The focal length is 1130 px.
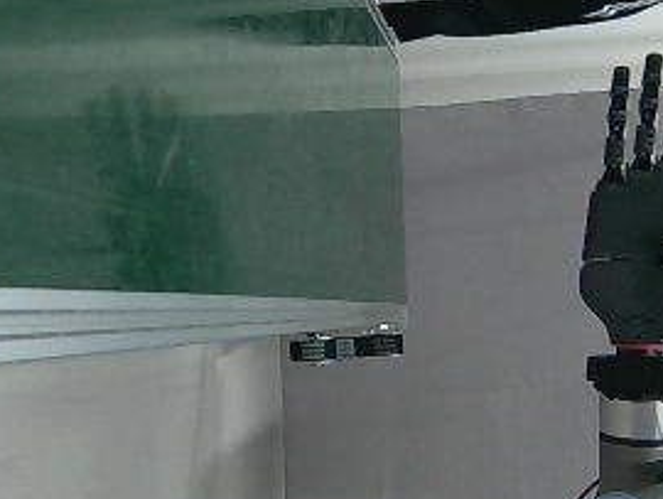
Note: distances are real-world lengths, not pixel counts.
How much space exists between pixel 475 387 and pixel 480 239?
0.19 metres

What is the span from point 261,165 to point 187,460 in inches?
22.96

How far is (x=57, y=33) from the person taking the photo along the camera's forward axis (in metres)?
0.31

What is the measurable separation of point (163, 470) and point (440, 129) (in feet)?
2.10

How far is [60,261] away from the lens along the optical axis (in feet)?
1.00

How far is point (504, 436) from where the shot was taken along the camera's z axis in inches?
55.93

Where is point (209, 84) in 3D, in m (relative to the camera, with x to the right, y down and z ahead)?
(-0.050, -0.068, 0.463)

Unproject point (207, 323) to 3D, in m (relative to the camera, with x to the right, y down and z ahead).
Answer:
(-0.049, 0.029, 0.447)

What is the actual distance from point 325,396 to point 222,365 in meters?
0.30

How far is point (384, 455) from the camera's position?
4.763ft

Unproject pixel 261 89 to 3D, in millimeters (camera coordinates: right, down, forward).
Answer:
(-34, -79, 555)

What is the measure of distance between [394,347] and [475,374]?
29.0cm

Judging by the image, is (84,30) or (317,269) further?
(317,269)

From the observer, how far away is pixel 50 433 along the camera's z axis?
0.78 metres

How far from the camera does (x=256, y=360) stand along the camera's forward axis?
1.36m

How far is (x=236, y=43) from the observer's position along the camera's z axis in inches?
20.19

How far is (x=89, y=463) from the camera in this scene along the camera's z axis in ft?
2.78

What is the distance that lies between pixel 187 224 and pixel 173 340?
1.86 inches

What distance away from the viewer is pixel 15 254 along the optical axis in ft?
0.91
